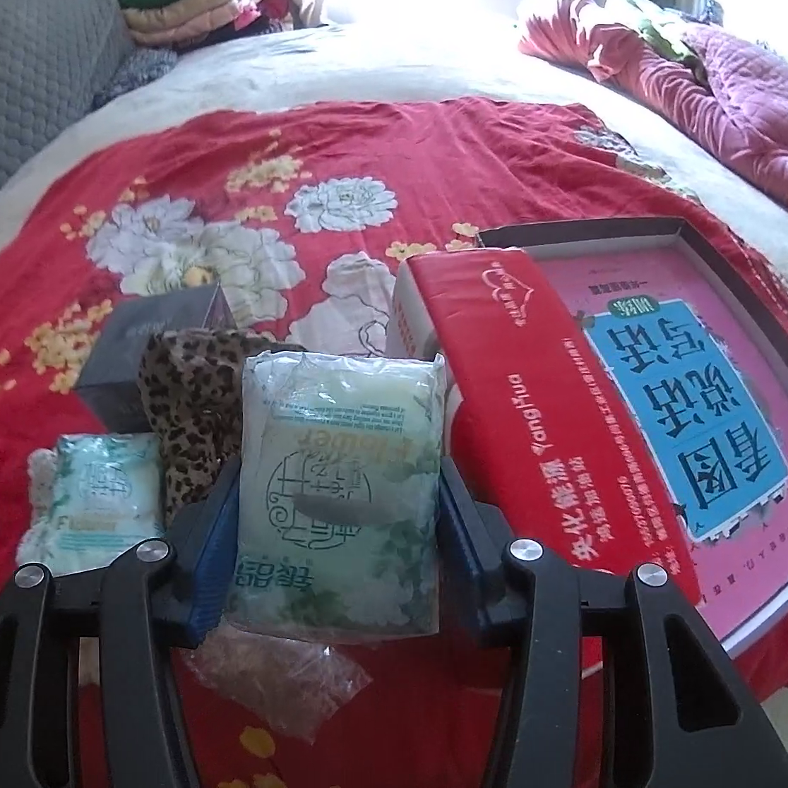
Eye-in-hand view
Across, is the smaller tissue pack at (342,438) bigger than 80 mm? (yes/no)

no

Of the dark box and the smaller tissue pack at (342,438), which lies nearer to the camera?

Of the two, the dark box and the smaller tissue pack at (342,438), the one nearest the camera is the smaller tissue pack.

